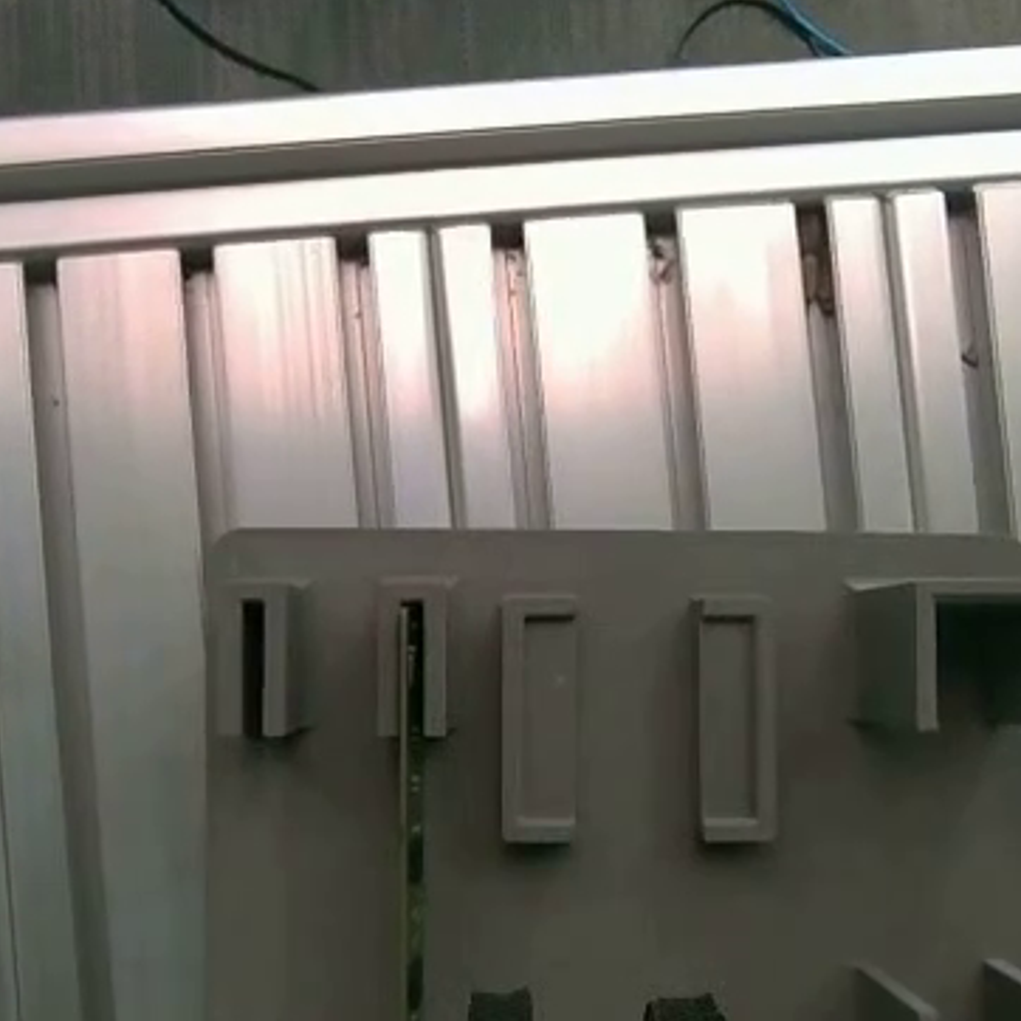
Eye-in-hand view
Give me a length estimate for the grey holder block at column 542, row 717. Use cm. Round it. It comes to about 6 centimeters.
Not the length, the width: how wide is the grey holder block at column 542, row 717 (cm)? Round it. About 2 centimeters.
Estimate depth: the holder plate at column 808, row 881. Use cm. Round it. The camera is 28 centimeters from the holder plate at column 808, row 881.
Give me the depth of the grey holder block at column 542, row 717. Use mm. Somewhere near 266 millimeters.
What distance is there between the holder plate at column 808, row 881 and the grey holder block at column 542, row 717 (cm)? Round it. The distance is about 8 centimeters.
